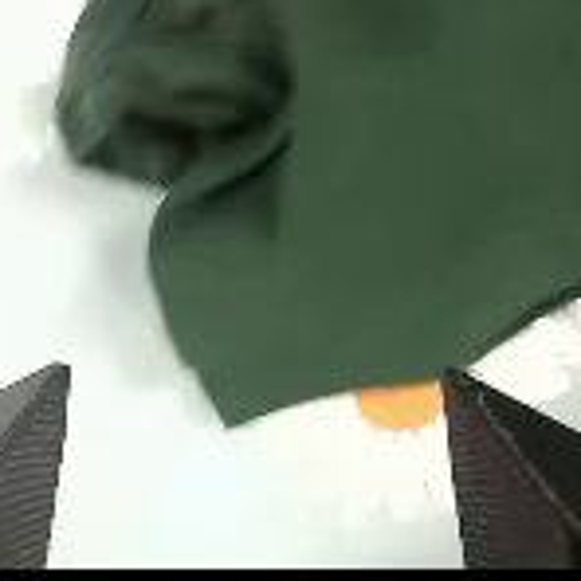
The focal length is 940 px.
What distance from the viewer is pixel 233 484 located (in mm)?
330

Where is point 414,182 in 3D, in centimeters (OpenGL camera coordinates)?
(3.8, 3.3, -28.7)

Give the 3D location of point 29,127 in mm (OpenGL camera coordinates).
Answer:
(-72, 45, -256)

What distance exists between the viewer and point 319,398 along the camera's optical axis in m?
0.318

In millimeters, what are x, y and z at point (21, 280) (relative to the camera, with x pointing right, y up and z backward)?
(-80, 3, -278)

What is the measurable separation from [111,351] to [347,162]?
3.69 inches

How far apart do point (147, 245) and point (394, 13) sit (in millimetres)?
98

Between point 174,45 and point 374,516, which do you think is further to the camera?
point 374,516

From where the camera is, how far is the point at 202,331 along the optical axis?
29.8 cm

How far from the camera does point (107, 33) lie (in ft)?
0.811

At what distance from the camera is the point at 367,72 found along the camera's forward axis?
0.267m

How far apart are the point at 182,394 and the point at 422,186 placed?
0.102 meters

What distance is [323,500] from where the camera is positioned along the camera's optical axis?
1.122 ft

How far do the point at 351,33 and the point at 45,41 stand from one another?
8.3 centimetres

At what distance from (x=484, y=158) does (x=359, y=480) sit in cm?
12.5

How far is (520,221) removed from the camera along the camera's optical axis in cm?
30.1

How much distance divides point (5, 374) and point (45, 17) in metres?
0.112

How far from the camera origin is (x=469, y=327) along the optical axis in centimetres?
31.6

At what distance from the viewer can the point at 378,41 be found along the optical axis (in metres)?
0.263
